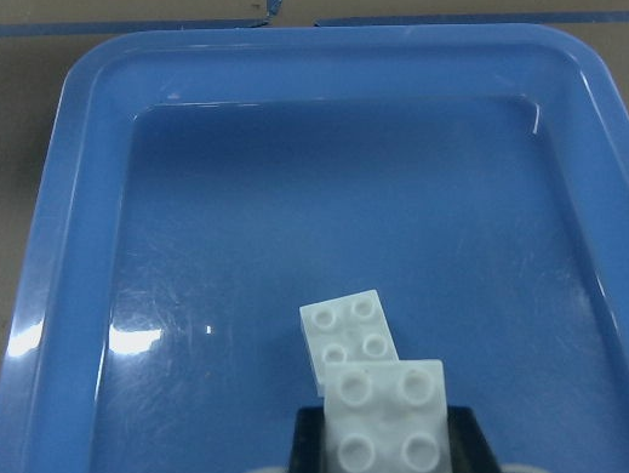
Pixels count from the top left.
I want to know how far the point at (564, 323) is from the camera. In cm, please. about 23.8 cm
which one is more distant the point at (495, 184) or the point at (69, 469) the point at (495, 184)
Estimate the distance from the camera to the point at (561, 241). In cm, please. about 25.8 cm
Let me know how far beyond the point at (382, 425) the point at (43, 387) sits along the viewing direction. In cm, please. about 6.5 cm
What's the distance to the point at (301, 17) from the camera position in cm? about 34.2 cm
How much distance lies between the point at (301, 17) and the point at (382, 425), point to point in cm? about 27.2 cm
